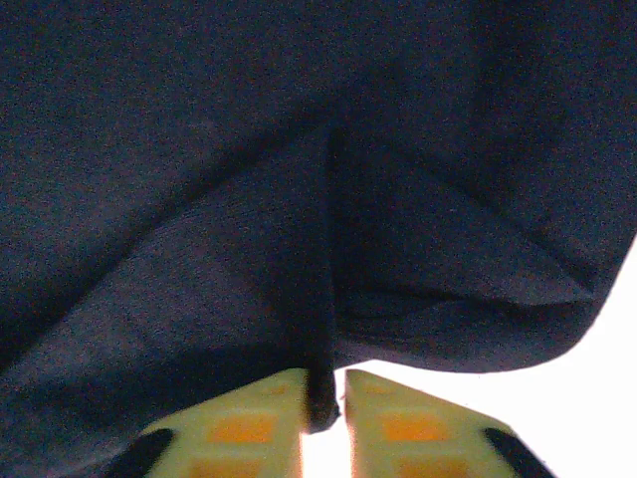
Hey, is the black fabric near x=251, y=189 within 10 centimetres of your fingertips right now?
yes

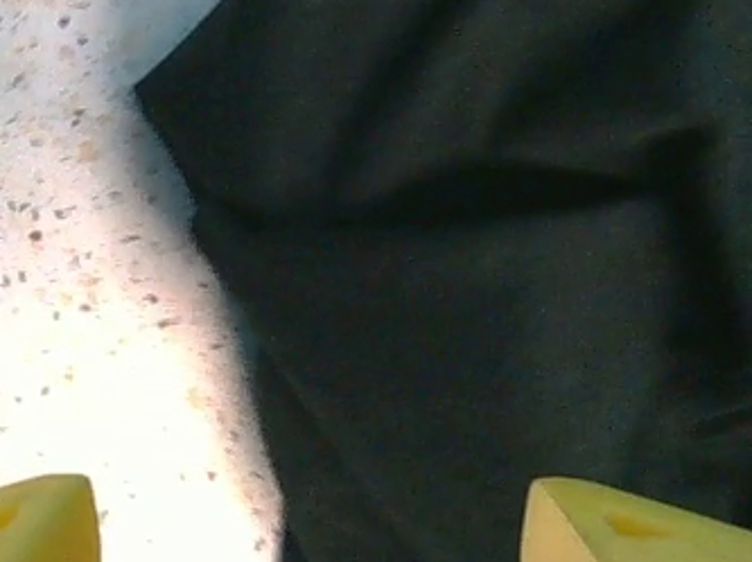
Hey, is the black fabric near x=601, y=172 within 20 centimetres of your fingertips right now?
yes

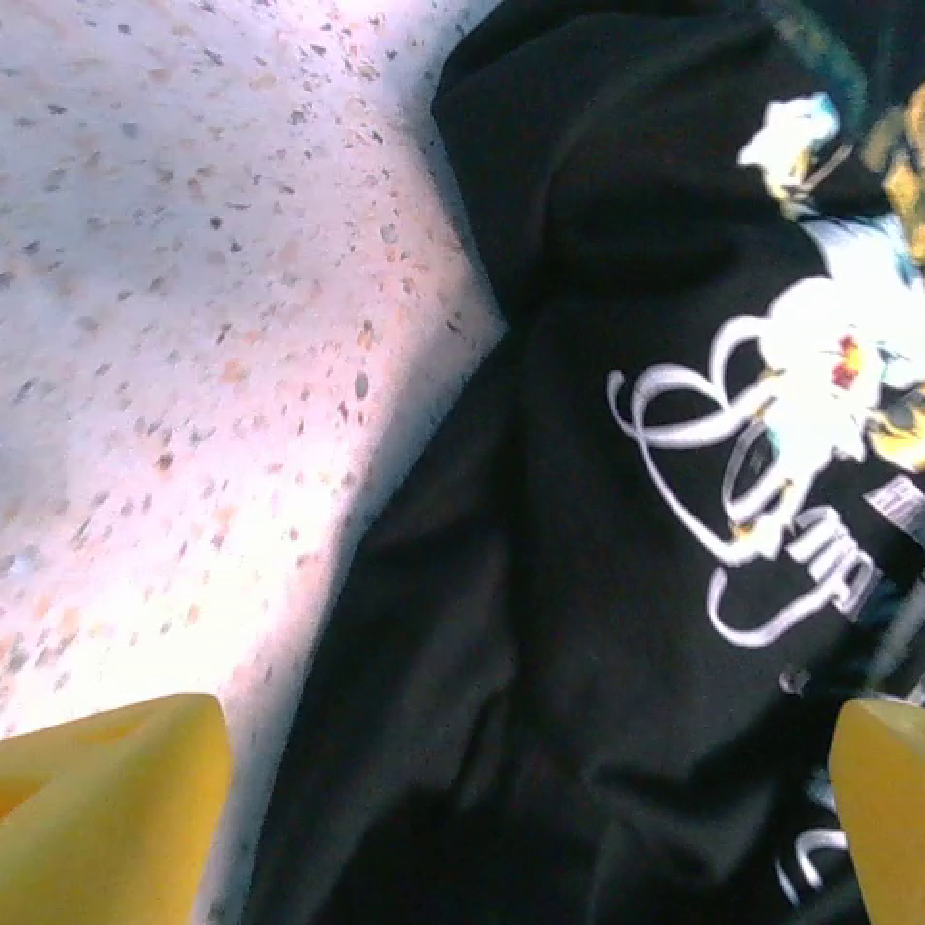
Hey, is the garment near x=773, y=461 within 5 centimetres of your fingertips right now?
no

